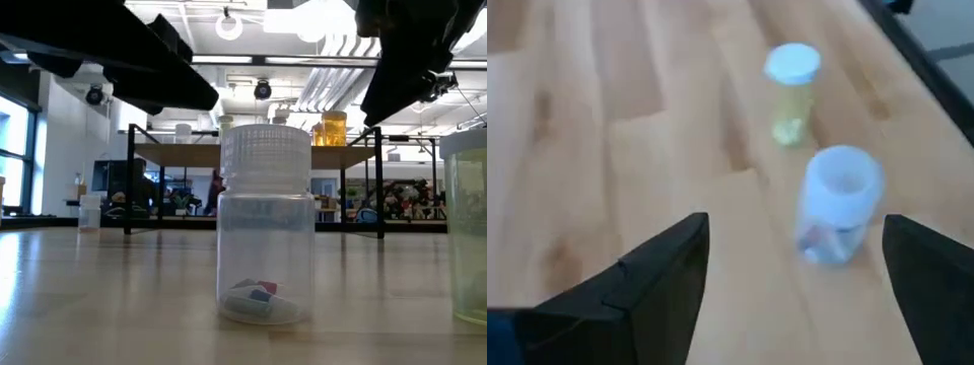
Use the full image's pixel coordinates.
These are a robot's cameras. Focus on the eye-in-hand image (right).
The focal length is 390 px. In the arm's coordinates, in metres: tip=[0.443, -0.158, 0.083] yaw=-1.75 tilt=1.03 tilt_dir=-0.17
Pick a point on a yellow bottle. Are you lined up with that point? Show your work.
Yellow bottle: pixel (790, 94)
Where the gripper would land if lowered vertically: (794, 335)
Offset right in the image: about 0.001 m
Offset up in the image: about 0.110 m
Image right, in the arm's axes = (cos(yaw), sin(yaw)) = (cos(-1.75), sin(-1.75)) = (-0.178, -0.984)
Image up, in the arm's axes = (-sin(yaw), cos(yaw)) = (0.984, -0.178)
Move = offset right * image right + offset up * image up = 0.001 * (-0.178, -0.984) + 0.110 * (0.984, -0.178) = (0.108, -0.021) m
Goal = tip + move = (0.443, -0.158) + (0.108, -0.021) = (0.551, -0.179) m
Distance to move = sqrt(0.108^2 + (-0.021)^2) = 0.110 m
Lined up (within 0.02 m)? 0.110 >= 0.02, so no
